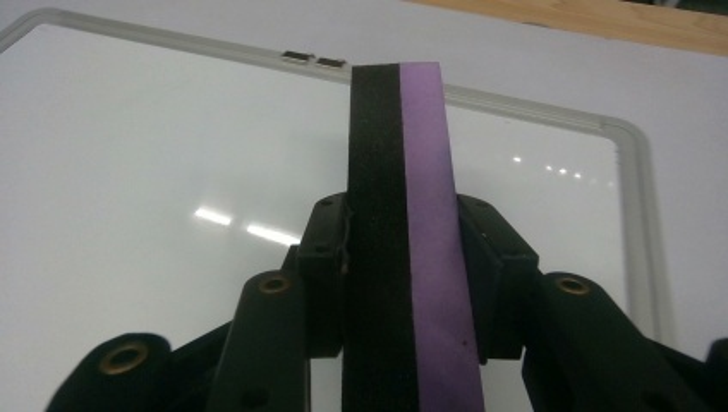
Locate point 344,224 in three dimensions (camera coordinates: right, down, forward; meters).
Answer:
(-0.005, 0.004, 0.089)

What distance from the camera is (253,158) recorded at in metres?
0.217

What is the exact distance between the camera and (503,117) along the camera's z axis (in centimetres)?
23.4

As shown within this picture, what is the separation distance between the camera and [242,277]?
0.180 metres

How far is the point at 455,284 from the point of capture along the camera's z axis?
0.276 ft

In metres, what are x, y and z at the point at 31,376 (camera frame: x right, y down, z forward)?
(-0.140, 0.072, 0.157)

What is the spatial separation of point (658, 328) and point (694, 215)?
0.080 m

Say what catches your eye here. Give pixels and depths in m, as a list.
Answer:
- eraser (404, 232): 0.091 m
- clean board (155, 172): 0.212 m

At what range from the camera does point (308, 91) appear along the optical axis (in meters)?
0.245

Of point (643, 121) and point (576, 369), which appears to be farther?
point (643, 121)

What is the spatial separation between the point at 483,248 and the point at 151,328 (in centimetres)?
15.7

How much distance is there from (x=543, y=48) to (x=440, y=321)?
282 millimetres

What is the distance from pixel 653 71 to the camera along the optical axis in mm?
272

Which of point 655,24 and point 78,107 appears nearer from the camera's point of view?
point 78,107

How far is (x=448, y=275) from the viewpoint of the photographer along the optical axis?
8.5cm

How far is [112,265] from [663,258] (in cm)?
28.0

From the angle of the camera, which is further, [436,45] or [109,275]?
[436,45]

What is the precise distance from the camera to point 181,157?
0.218 metres
